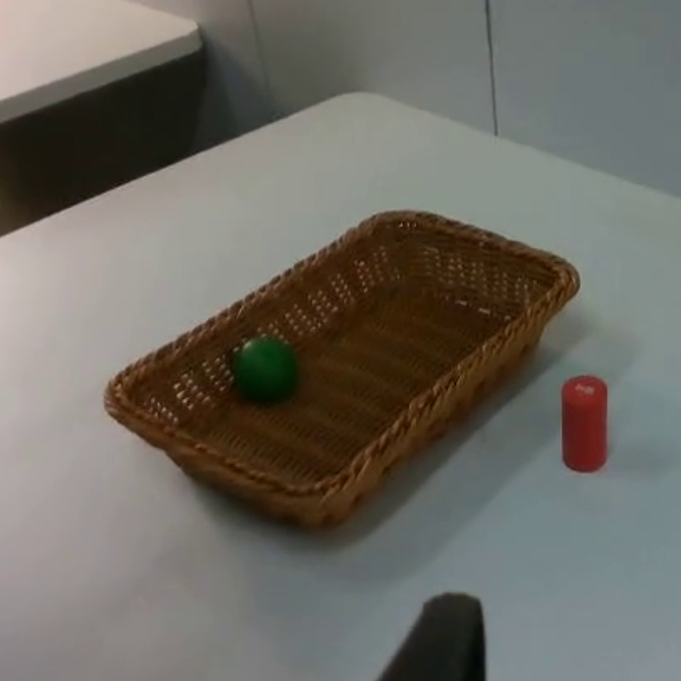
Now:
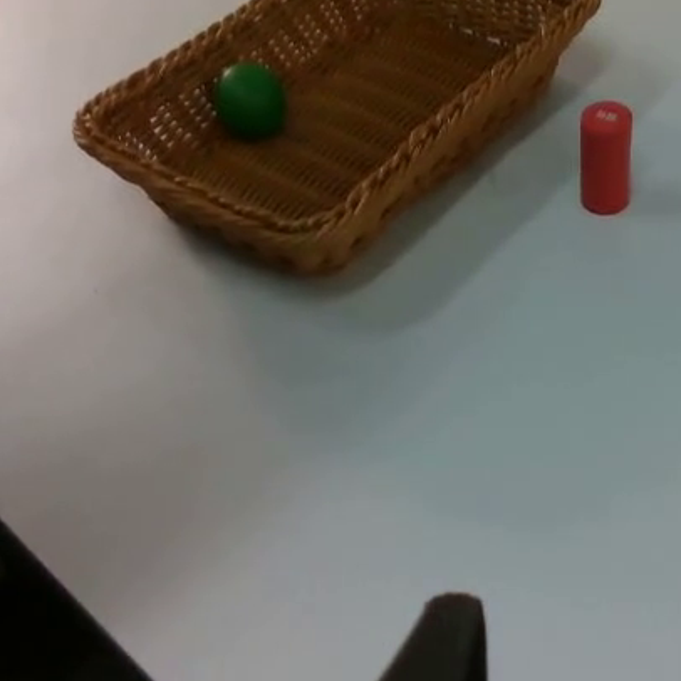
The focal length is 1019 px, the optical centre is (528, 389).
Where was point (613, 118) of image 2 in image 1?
[590, 391]
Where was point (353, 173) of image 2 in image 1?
[356, 433]
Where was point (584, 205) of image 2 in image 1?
[565, 463]
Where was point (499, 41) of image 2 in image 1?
[489, 311]
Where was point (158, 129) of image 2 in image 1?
[180, 394]
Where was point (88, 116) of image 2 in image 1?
[118, 386]
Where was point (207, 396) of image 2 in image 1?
[212, 650]
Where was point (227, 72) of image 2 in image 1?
[247, 345]
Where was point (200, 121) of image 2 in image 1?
[219, 385]
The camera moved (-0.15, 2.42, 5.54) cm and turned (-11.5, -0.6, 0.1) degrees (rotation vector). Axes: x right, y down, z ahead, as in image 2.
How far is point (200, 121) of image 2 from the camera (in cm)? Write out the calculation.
Same point in image 1: (219, 385)
Lens distortion: small
With the camera's turn undone = (219, 385) rotated by (11.5, 0.6, -0.1) degrees = (224, 178)
Shift in y = 178 - 121 = 57 px
Pixels from centre = 178 - 389 = -211 px
Depth = (focal length * move down - pixels from centre * move ahead) / shift = (1019 * 2.42 - (-211) * 5.54) / 57 = (2465.98 - (-1168.94)) / 57 = 3634.92 / 57 = 63.8 cm
